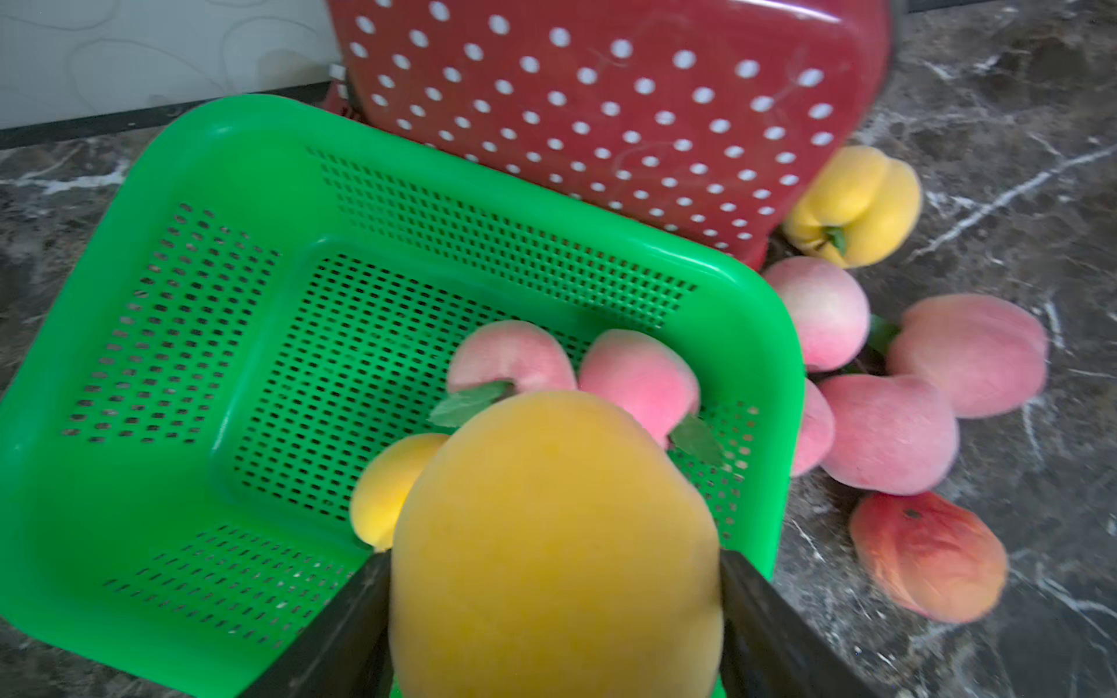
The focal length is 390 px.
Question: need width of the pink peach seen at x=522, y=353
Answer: 3.3 cm

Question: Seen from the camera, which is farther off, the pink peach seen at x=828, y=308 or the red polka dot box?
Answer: The pink peach

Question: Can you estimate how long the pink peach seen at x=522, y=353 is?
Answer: 6.6 cm

